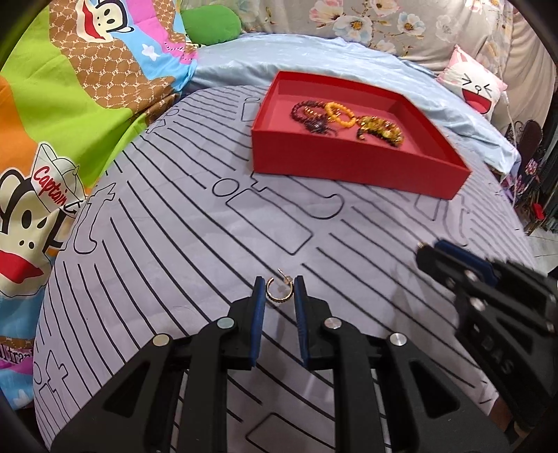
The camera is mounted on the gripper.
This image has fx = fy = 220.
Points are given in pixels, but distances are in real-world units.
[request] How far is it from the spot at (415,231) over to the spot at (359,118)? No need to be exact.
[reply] Roughly 216 millimetres.
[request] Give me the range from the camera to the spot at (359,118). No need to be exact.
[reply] It's 296 millimetres away.
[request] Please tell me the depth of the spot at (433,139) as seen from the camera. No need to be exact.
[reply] Roughly 230 millimetres.
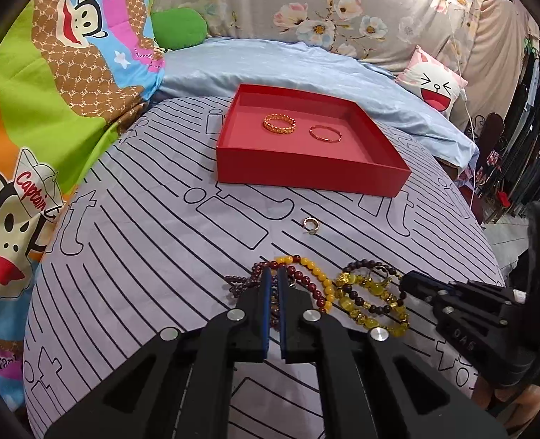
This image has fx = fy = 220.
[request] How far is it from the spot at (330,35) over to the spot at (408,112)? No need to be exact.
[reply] Roughly 816 millimetres.
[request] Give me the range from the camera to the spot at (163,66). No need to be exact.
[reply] It's 450 millimetres away.
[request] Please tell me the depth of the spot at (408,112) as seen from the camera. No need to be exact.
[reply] Roughly 522 millimetres.
